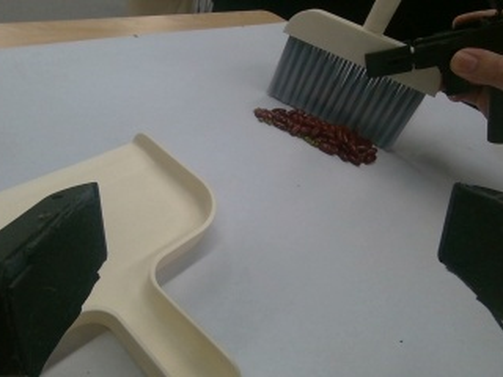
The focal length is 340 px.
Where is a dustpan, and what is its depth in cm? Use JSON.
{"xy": [139, 236], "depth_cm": 20.8}
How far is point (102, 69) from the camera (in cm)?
34.0
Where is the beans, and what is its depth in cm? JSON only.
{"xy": [319, 135], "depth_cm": 34.4}
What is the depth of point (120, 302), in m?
0.175
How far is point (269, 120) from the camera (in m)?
0.348
